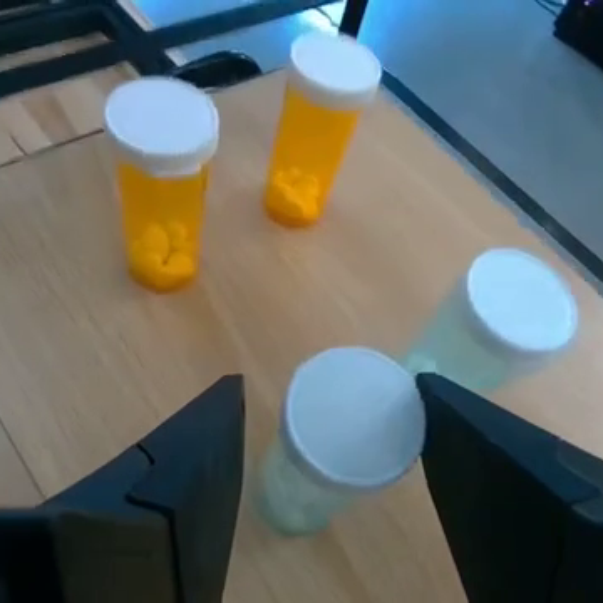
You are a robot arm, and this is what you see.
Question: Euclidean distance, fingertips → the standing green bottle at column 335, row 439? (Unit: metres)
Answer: 0.017

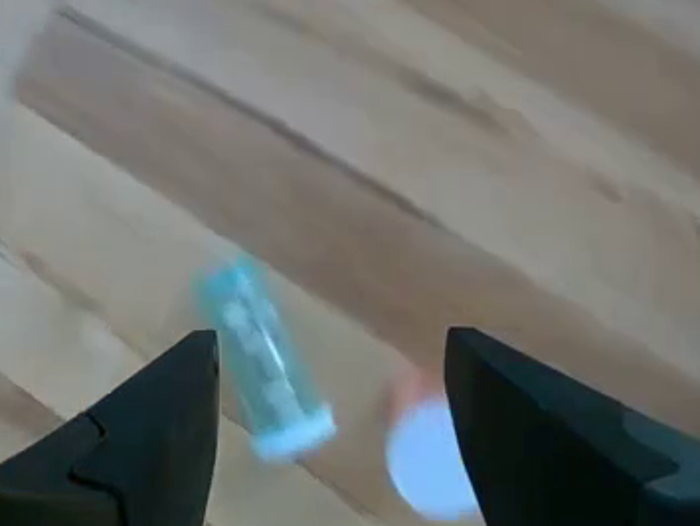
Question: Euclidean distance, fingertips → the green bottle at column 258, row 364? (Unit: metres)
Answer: 0.115

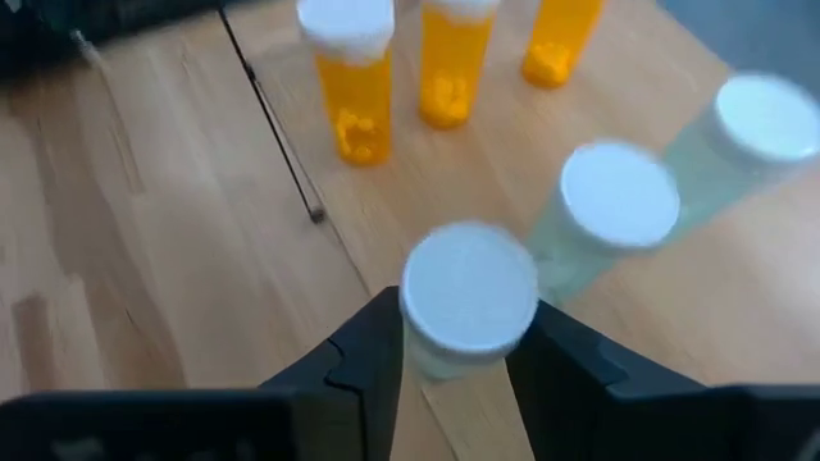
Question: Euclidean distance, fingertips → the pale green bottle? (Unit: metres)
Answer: 0.034

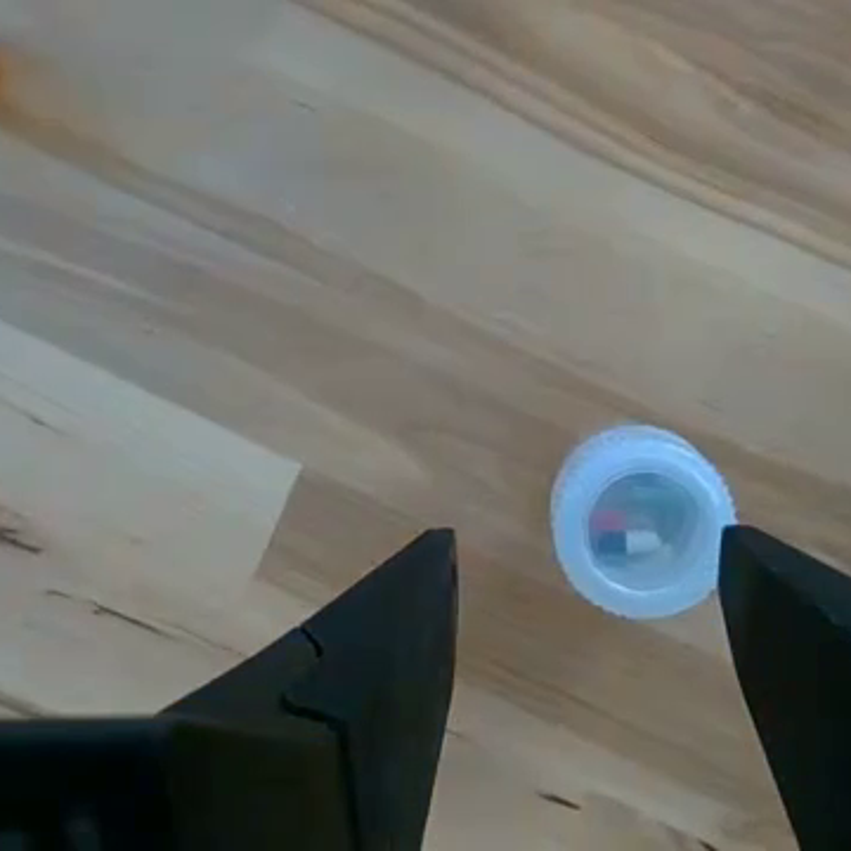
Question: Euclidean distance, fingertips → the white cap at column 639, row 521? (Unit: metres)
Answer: 0.075

